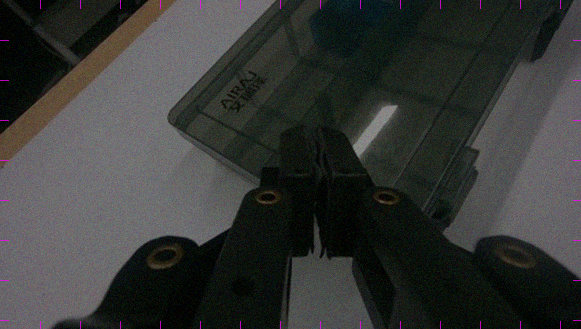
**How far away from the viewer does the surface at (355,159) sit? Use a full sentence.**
In camera coordinates, the surface at (355,159) has a depth of 9.2cm.

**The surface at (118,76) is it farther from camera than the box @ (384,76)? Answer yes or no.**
yes

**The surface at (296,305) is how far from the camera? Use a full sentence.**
The camera sees the surface at (296,305) at a depth of 14.0cm.

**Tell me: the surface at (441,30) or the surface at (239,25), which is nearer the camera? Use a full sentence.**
When the surface at (441,30) and the surface at (239,25) are compared by distance to the camera, the closer is the surface at (441,30).

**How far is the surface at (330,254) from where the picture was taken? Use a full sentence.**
The camera sees the surface at (330,254) at a depth of 9.1cm.

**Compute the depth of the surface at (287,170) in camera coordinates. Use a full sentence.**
The surface at (287,170) sits 8.7cm from the camera.

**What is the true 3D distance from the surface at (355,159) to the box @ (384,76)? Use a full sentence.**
Measured point to point, the surface at (355,159) and the box @ (384,76) are 11.9cm apart.

